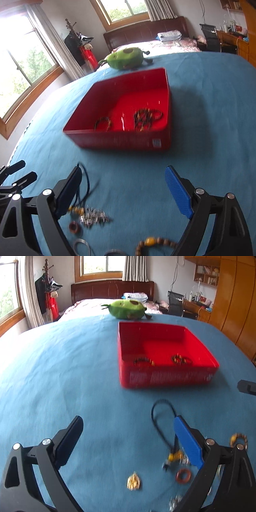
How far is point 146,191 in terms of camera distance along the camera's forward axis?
0.187 meters

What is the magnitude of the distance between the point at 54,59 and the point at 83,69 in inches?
26.34

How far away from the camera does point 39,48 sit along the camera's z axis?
130.5cm

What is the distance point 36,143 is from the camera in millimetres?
430

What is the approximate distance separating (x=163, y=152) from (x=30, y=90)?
187.5 centimetres

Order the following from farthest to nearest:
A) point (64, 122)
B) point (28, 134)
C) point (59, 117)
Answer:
point (28, 134) → point (59, 117) → point (64, 122)

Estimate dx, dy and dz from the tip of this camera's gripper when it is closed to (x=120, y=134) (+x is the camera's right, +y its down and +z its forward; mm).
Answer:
(-10, -32, 88)

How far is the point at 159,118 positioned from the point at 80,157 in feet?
0.726

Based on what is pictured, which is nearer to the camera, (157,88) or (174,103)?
(174,103)

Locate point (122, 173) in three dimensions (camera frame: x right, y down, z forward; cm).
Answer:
(-1.0, 8.9, 22.5)

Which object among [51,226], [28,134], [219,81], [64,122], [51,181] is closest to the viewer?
[51,226]

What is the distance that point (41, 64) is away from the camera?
1.416 metres

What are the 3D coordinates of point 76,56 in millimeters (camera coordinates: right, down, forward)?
(-973, -1397, 1876)

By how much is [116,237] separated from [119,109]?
1.073ft

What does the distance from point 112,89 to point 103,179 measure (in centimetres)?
30.2

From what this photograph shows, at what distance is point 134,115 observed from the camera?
0.316 m

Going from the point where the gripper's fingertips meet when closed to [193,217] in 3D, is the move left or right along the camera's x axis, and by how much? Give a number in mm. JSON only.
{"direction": "right", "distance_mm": 43}

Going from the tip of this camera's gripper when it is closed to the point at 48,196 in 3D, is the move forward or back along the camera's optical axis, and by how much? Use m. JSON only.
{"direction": "back", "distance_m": 0.071}

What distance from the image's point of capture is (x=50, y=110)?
60.8cm

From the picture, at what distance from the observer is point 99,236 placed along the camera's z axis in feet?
0.492

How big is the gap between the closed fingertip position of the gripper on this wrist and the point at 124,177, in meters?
0.105

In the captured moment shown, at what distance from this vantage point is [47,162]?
321 mm

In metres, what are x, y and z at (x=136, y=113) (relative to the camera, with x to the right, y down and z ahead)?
(0.021, -0.038, 0.318)

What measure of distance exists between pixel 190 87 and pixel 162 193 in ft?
0.997

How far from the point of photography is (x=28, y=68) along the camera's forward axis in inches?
47.04

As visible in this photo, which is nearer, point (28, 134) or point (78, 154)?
point (78, 154)

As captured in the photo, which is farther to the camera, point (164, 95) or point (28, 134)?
point (28, 134)
